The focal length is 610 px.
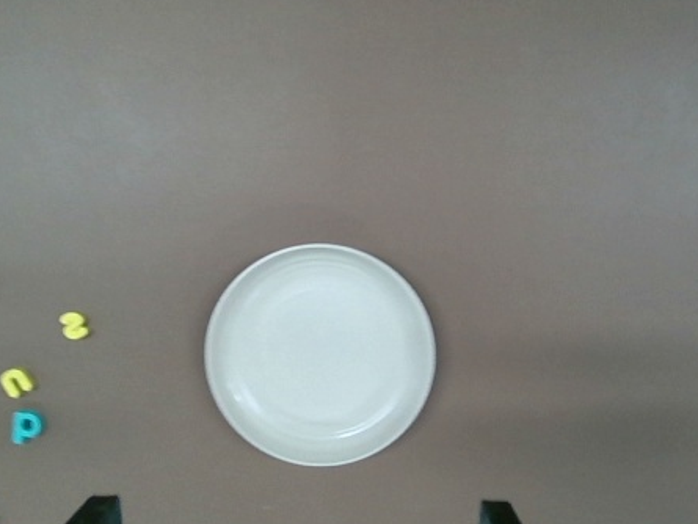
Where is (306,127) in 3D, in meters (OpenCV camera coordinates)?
(-0.037, -0.116, 0.535)

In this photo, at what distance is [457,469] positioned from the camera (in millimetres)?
556

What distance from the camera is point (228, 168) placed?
1.768ft

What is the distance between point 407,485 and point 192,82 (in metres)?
0.413

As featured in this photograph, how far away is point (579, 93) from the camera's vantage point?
1.730 ft

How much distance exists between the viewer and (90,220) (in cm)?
54.6

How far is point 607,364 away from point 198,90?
1.439 feet

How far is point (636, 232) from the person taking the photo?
0.535m

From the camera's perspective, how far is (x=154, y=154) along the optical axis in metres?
0.539

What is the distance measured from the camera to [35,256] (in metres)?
0.549

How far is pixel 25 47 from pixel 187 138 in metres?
0.162

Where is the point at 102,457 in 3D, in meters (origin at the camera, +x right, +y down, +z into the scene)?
(-0.234, 0.186, 0.564)

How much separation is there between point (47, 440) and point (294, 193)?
0.331 m

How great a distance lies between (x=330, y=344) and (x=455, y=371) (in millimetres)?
117

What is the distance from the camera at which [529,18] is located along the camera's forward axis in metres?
0.523

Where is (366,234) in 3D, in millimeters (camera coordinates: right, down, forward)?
(15, -24, 541)

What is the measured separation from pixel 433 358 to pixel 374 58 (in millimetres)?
268

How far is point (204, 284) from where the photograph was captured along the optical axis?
1.797ft
